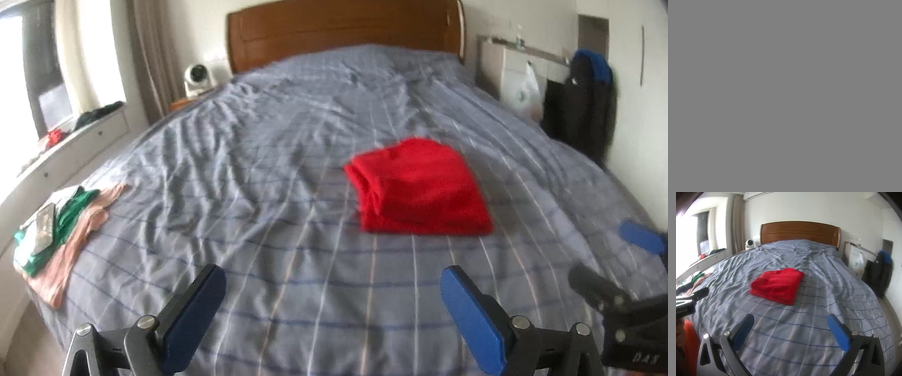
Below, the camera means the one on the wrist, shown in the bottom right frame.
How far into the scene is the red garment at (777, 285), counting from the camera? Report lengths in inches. 12.0 in
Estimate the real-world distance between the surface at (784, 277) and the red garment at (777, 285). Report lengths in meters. 0.076 m
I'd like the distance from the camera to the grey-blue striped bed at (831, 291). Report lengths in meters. 0.346 m
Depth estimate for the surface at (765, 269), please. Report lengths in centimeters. 52.7 cm
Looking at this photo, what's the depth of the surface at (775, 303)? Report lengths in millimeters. 284 mm
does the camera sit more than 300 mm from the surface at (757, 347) no
